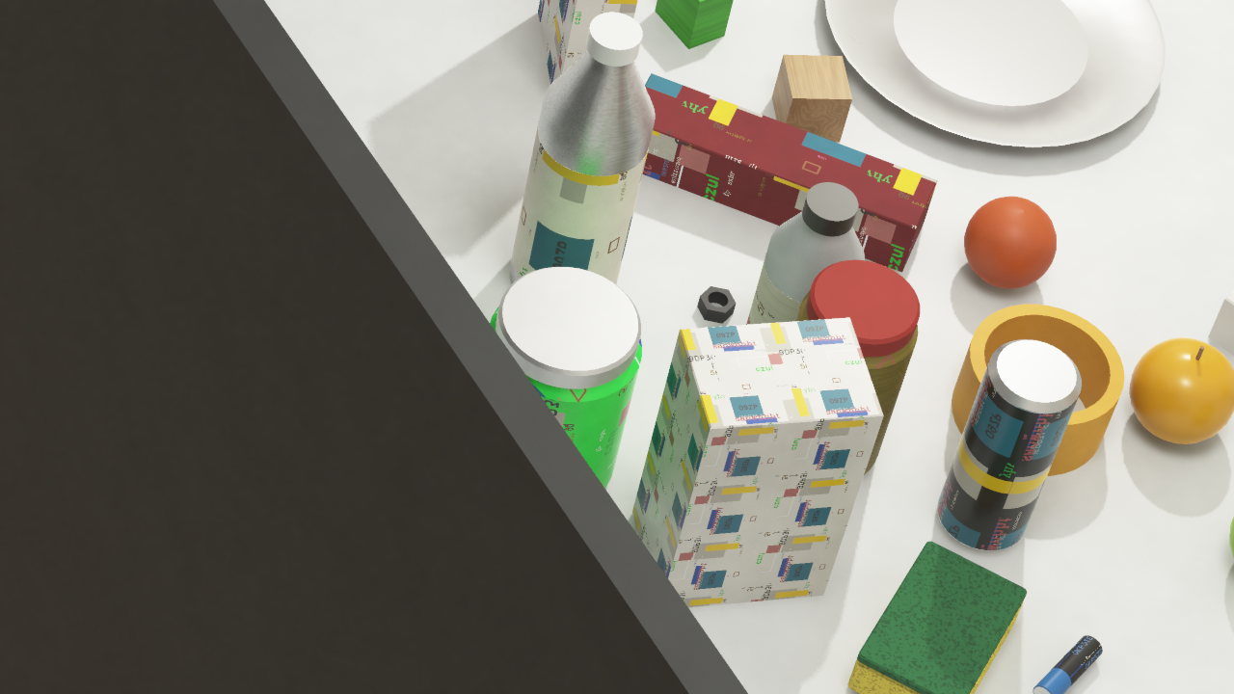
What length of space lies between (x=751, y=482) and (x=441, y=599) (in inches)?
18.14

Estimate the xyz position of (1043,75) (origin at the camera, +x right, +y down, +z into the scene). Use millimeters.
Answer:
(279, -177, 2282)

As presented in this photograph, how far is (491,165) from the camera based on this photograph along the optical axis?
84.89 inches

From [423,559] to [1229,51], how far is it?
1.05 m

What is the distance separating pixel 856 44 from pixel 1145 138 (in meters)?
0.20

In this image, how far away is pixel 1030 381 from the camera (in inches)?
75.84

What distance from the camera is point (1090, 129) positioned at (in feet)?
7.34

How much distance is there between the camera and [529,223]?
6.707 feet

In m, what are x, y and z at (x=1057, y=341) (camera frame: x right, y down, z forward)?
(0.264, -0.003, 2.094)

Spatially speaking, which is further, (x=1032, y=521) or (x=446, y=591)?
(x=1032, y=521)

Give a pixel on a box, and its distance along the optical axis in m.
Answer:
[757,459], 1.862 m

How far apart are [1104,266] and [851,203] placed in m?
0.27

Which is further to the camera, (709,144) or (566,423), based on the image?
(709,144)

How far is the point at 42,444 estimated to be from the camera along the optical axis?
185.8 centimetres

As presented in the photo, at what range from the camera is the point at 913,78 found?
2254 mm

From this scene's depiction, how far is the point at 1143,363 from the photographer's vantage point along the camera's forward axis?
2.07 metres

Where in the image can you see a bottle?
(587, 158)

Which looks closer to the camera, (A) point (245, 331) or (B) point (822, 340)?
(A) point (245, 331)

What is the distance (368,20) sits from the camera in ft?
7.29
